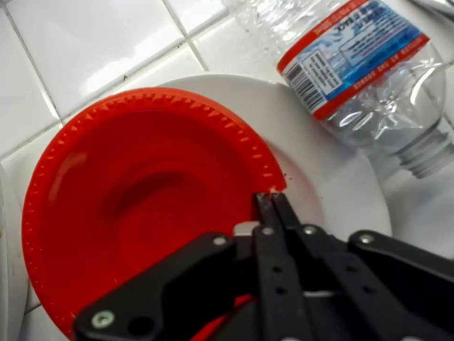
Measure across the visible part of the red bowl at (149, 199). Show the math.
Real span ≈ 14.1 cm
Opposite edges: (25, 258), (239, 118)
Span in the image = √((239 − 25)² + (258 − 118)²) = 256 px
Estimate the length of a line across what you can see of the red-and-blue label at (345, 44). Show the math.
Real span ≈ 4.0 cm
Opposite edges: (326, 18), (373, 81)
Span in the image = √((373 − 326)² + (81 − 18)²) = 79 px
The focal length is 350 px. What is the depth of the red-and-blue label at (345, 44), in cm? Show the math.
Depth = focal length × real span / span in the image = 350 × 4.0 / 79 = 17.7 cm
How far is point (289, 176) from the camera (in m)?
0.219
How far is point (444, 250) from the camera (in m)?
0.207
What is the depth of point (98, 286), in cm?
20.9
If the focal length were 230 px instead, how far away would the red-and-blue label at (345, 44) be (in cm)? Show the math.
Depth = focal length × real span / span in the image = 230 × 4.0 / 79 = 11.6 cm
